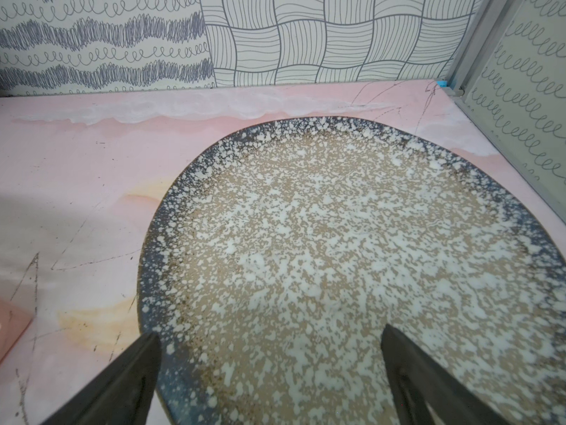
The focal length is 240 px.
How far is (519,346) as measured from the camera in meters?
0.146

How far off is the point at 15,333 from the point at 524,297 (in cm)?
32.4

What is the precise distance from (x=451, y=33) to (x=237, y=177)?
0.415m

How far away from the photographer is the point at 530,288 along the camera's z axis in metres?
0.159

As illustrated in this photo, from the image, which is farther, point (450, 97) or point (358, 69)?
point (358, 69)

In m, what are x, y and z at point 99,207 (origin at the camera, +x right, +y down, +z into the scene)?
(-0.178, -0.005, 0.218)

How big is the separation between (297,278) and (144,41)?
1.346 ft

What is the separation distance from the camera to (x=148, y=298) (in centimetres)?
13.4

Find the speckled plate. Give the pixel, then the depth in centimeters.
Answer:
(334,240), 18.7 centimeters

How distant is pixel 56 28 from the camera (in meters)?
0.324

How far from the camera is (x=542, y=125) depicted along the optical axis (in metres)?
0.287

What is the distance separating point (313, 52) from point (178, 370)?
0.430m

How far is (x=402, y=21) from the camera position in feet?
1.205

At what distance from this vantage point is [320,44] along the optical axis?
1.251 feet

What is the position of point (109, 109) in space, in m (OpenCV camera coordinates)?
(-0.257, -0.141, 0.332)

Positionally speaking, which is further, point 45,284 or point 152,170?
point 152,170

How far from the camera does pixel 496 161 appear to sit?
282 mm
